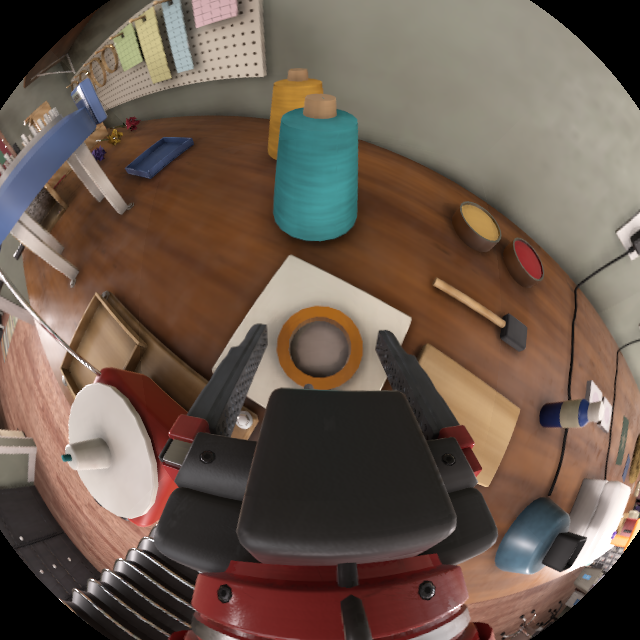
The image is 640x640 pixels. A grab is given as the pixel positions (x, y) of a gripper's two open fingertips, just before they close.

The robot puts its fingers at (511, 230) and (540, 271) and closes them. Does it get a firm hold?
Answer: No

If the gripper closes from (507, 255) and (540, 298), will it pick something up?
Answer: No

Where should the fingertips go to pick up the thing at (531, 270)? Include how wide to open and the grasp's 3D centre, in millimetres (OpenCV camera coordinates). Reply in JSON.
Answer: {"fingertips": [[504, 241], [534, 289]], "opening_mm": 90, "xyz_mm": [313, -86, 257]}

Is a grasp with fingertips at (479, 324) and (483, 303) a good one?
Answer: Yes

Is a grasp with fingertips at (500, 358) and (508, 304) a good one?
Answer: Yes

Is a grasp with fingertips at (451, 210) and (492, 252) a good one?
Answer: Yes

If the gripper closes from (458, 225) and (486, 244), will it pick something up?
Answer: No

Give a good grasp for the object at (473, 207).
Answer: [[451, 209], [494, 251]]

